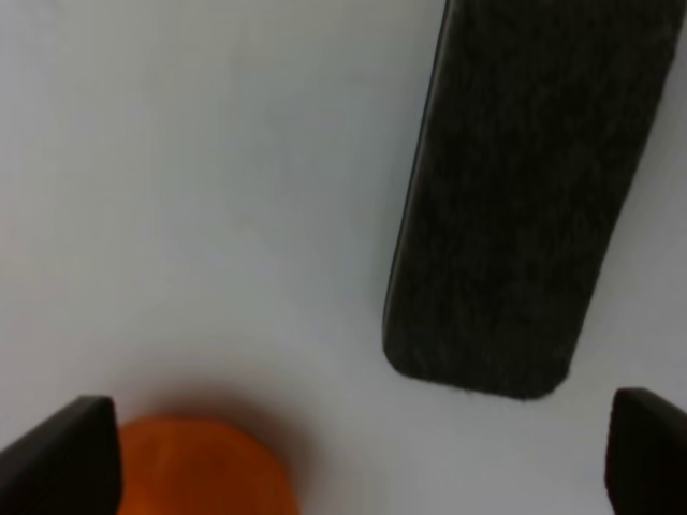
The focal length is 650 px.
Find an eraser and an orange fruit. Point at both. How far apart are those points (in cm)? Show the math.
Eraser: pixel (527, 192), depth ≈ 16.7 cm
Orange fruit: pixel (199, 471), depth ≈ 17.9 cm
Gap across the image ≈ 11.4 cm
Depth gap = 17.9 - 16.7 = 1.2 cm
Total distance = sqrt(gap across the image^2 + depth gap^2) = sqrt(11.4^2 + 1.2^2) = 11.5 cm
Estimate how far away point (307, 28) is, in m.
0.169
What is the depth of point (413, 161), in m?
0.181
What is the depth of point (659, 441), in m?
0.101
